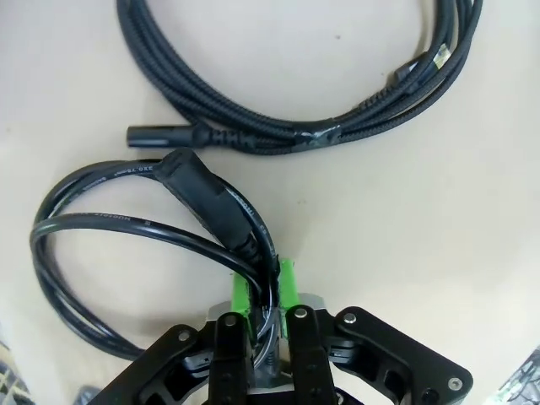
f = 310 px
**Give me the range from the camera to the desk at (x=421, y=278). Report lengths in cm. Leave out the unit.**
18.1

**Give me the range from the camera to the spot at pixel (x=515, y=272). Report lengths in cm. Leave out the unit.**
19.0

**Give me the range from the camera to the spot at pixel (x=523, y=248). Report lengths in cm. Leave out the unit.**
18.1

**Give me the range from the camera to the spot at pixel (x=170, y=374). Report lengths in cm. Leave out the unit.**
8.6

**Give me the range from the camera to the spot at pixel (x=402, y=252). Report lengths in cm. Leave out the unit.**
17.2

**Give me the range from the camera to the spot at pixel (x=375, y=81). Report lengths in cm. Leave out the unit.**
13.2

